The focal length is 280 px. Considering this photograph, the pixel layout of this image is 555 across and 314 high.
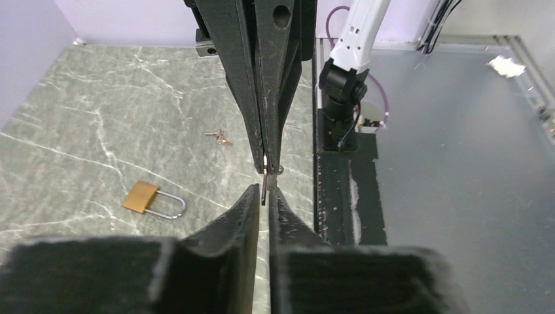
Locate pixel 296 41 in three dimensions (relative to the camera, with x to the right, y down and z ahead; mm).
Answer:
(11, -66, 159)

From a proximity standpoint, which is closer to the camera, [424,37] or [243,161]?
[243,161]

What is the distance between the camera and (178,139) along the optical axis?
61.7 cm

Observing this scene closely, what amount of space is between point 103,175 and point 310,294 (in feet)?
2.117

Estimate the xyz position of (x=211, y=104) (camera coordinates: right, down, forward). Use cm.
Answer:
(-15.7, -13.0, 67.4)

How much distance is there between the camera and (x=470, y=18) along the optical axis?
0.822 m

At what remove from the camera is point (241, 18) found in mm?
127

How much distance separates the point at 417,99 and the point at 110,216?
705 mm

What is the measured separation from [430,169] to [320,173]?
221 millimetres

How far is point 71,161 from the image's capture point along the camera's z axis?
58.7 cm

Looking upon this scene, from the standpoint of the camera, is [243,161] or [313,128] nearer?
[243,161]

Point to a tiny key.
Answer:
[265,185]

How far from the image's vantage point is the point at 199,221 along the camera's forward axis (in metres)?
0.514

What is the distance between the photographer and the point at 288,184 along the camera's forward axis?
553 mm

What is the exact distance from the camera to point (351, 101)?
0.545m

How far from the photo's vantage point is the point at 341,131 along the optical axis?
601 millimetres

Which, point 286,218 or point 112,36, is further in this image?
point 112,36

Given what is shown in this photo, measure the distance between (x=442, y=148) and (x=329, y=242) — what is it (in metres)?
0.326
